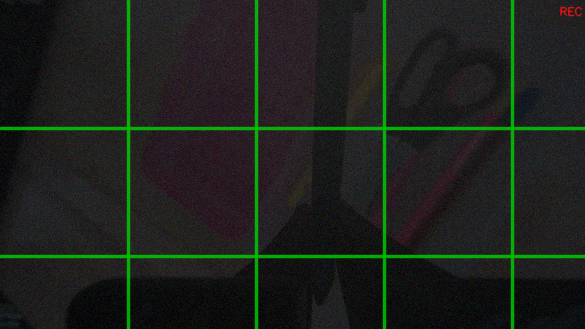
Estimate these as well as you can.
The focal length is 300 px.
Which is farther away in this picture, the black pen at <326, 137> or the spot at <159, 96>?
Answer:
the spot at <159, 96>
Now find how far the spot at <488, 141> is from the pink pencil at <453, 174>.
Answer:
about 3 cm
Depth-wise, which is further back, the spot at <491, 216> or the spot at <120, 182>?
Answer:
the spot at <120, 182>
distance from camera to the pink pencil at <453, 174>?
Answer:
about 20 cm
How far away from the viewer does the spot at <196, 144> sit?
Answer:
about 29 cm
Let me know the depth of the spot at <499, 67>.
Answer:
about 19 cm
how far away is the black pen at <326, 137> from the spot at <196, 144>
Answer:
about 23 cm
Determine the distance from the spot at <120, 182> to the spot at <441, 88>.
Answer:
about 34 cm
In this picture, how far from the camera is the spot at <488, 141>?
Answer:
about 20 cm
